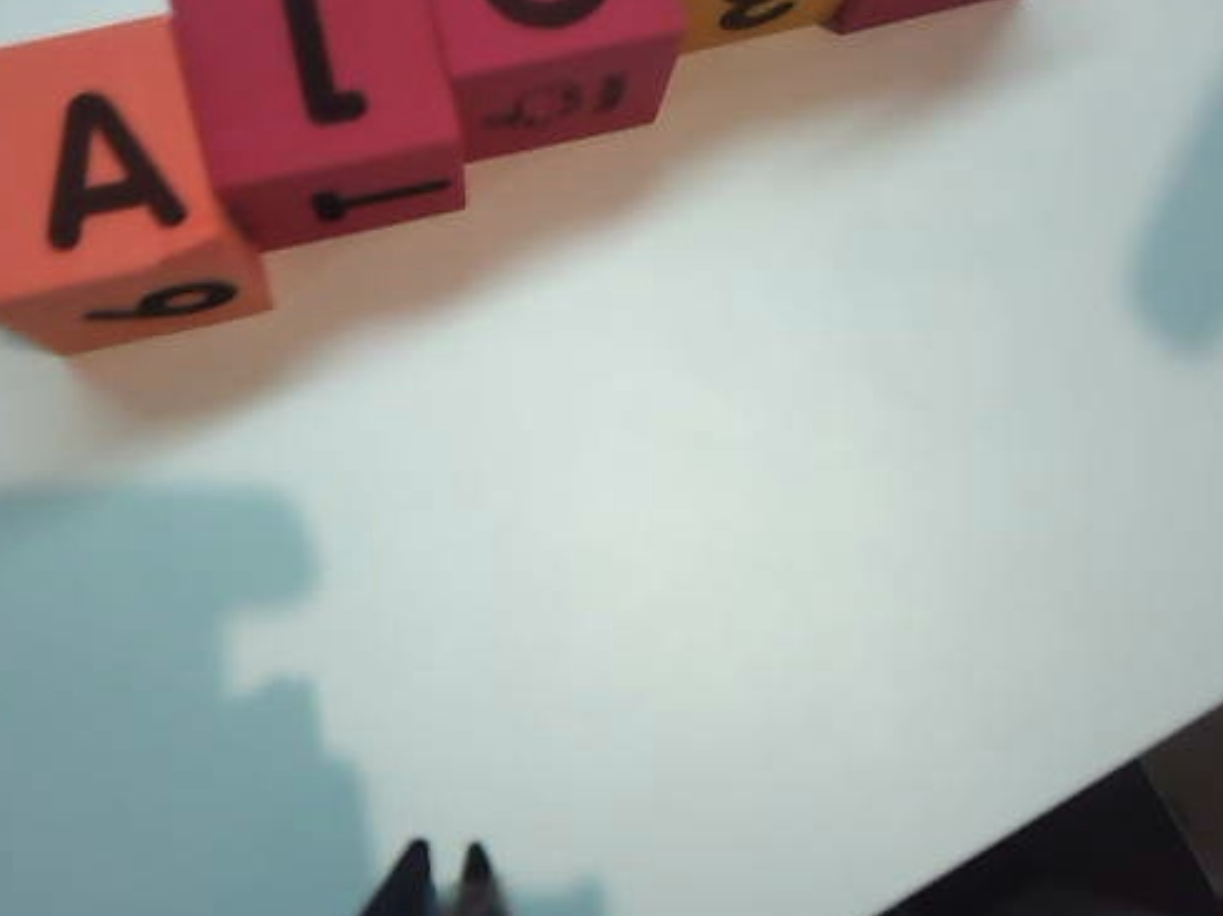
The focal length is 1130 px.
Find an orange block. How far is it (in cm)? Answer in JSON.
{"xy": [91, 231], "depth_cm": 22.1}
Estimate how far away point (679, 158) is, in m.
0.281
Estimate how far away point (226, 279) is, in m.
0.243
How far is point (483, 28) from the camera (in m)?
0.229
